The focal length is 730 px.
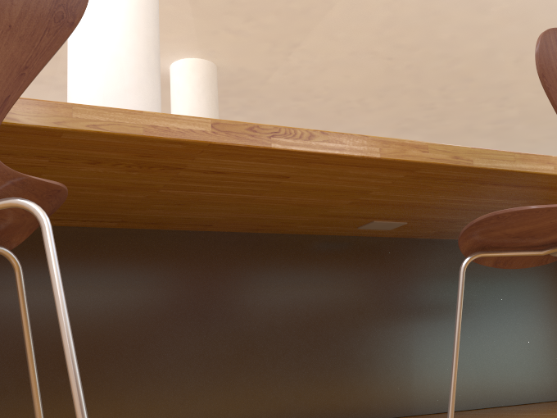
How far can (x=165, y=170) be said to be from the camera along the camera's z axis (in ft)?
4.82

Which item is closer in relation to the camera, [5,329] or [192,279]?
[5,329]

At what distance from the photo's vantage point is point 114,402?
185cm

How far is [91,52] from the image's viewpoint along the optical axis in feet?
10.9

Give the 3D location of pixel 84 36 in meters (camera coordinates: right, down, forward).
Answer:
(-0.88, -0.78, 3.35)

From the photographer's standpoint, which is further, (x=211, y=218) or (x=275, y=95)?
(x=275, y=95)

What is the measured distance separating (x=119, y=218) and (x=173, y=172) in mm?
420

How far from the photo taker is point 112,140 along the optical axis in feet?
4.20

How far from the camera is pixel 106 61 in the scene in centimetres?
330

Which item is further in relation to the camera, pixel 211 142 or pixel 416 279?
pixel 416 279

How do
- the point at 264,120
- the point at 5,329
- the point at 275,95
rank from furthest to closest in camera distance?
the point at 264,120
the point at 275,95
the point at 5,329

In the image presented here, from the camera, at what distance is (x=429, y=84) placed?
24.0 feet

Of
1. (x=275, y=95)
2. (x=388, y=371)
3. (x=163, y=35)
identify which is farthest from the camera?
(x=275, y=95)

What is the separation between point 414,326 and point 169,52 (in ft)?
15.4

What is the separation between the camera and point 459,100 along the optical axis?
7714 mm

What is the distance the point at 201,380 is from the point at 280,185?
640 mm

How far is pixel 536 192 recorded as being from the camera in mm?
1839

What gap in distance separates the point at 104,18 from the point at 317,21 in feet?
10.0

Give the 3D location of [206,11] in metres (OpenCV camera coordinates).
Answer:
(-0.57, -1.56, 5.80)

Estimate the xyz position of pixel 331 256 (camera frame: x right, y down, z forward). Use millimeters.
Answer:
(162, 147, 2216)

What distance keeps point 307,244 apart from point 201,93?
4.49 m

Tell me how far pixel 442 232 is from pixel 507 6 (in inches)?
169

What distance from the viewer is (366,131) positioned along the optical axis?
8.44 m
